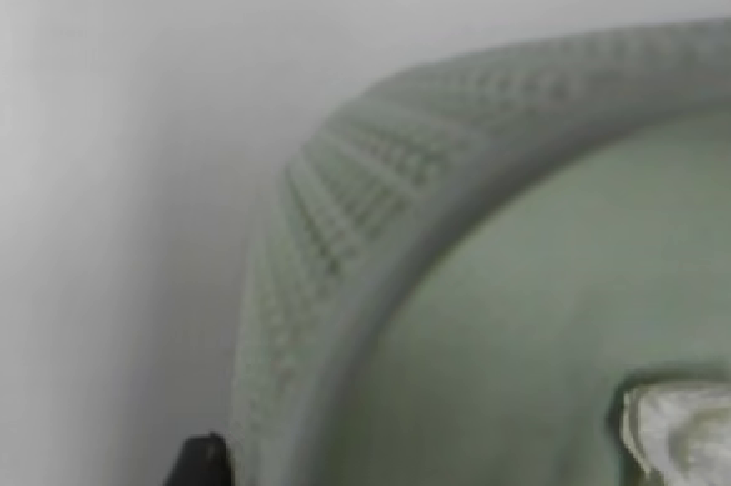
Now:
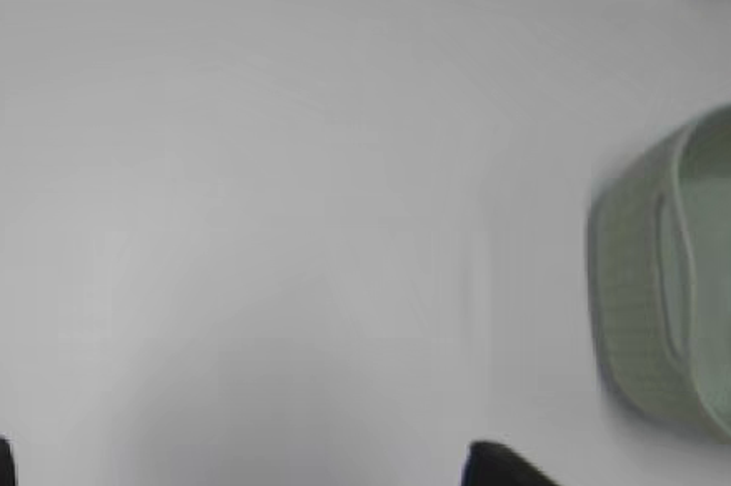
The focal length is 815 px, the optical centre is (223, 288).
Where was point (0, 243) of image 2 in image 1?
out of view
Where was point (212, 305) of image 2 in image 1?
out of view
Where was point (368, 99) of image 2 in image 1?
out of view
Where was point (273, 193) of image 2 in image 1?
out of view
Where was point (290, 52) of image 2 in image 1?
out of view
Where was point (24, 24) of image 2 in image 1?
out of view
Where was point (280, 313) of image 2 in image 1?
out of view
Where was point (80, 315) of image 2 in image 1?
out of view
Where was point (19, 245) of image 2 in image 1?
out of view
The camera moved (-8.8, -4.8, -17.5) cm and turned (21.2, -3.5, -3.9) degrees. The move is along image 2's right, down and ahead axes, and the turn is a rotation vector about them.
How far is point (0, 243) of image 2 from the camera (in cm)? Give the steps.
In image 1: out of view, so can't triangulate
Estimated depth ≈ 41.6 cm
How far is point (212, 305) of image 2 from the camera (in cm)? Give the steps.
In image 1: out of view, so can't triangulate
Estimated depth ≈ 41.1 cm
